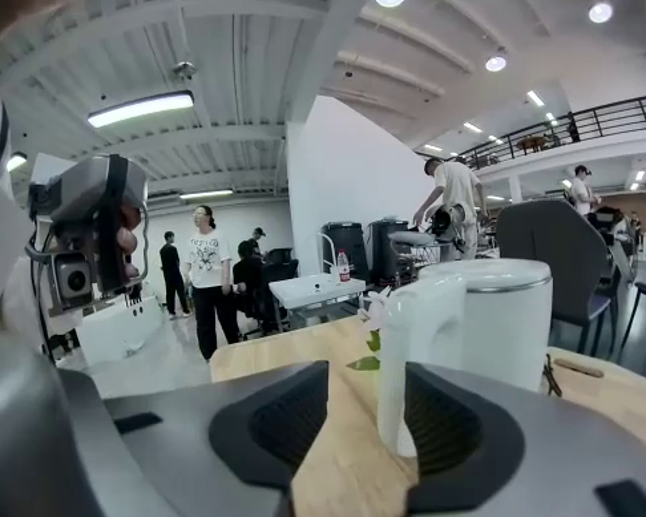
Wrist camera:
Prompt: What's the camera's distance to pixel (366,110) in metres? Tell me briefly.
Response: About 5.82 m from the camera.

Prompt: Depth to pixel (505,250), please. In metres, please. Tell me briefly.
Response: Looks like 0.59 m.

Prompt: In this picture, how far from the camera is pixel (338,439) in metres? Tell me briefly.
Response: 0.29 m.

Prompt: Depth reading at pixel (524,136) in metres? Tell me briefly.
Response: It's roughly 3.29 m from the lens.

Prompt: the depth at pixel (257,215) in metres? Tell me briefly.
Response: 4.99 m or so.

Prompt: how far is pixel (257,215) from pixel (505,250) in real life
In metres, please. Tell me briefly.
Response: Approximately 5.10 m.

